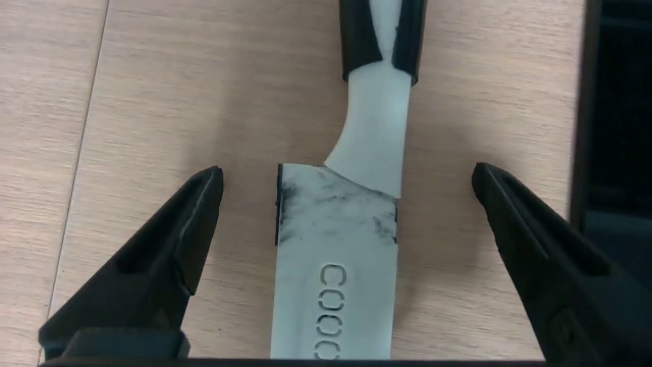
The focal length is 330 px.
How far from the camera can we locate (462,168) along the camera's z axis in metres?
0.147

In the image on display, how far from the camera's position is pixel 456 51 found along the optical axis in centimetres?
15.0

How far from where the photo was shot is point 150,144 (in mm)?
154

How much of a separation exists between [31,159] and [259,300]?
0.125 metres

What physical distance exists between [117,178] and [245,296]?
0.263 ft

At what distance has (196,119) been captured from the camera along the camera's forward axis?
0.503 ft

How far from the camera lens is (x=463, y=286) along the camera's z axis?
14.6cm

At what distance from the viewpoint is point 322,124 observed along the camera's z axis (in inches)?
5.88

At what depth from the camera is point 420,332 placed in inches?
5.75

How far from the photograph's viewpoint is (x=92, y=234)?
0.150 meters

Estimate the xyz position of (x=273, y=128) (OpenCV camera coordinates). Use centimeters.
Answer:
(-2.3, -2.4, 15.1)

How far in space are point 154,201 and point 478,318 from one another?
0.507 ft

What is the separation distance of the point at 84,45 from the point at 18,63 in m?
0.032

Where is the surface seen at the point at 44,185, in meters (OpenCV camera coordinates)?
(-0.130, 0.001, 0.153)

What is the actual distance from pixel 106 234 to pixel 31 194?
0.041m

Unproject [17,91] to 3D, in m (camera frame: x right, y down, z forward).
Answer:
(-0.146, -0.044, 0.157)

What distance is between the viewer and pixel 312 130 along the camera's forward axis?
0.491 ft
